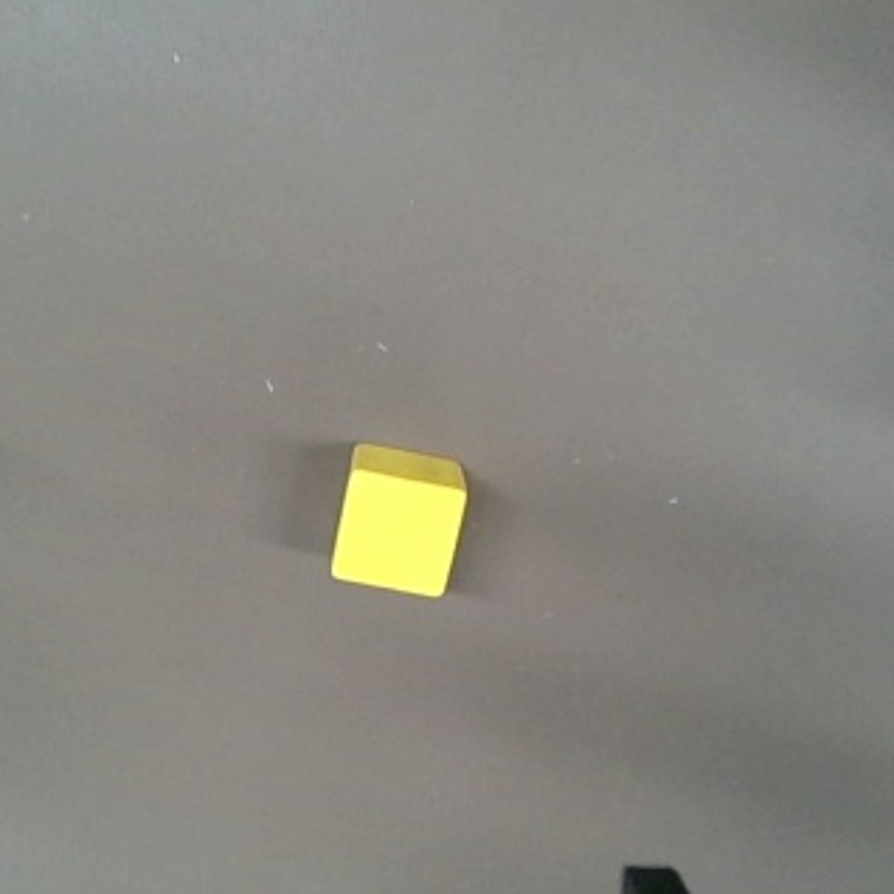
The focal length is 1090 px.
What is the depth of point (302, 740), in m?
0.55
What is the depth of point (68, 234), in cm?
48.1
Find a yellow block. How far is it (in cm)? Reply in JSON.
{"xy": [406, 499], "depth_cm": 45.9}
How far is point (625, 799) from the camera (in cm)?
55.0
